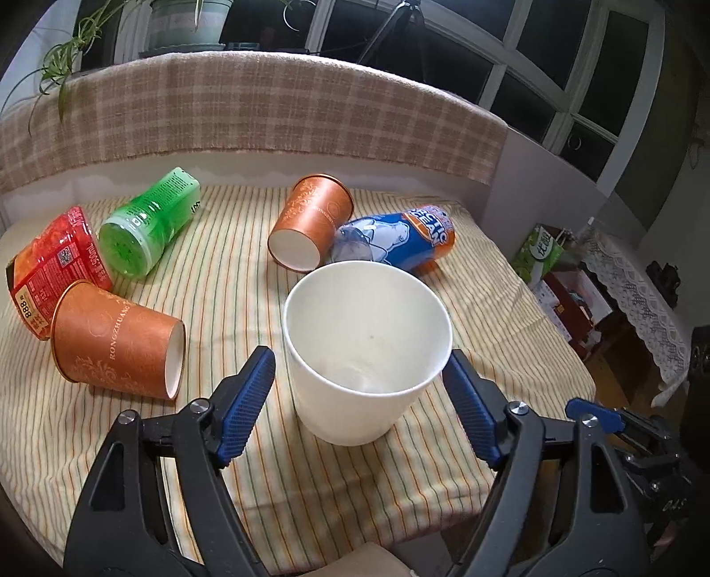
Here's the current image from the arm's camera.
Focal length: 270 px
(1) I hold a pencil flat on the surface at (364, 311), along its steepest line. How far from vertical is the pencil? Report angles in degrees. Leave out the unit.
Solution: 16
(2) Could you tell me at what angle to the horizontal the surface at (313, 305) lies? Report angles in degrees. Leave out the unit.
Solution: 73
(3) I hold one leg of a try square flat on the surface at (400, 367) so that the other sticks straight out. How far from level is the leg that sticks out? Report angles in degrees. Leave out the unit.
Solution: 7
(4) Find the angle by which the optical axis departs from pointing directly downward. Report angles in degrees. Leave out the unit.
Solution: 46
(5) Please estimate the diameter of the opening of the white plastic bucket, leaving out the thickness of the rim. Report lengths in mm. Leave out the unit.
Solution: 71
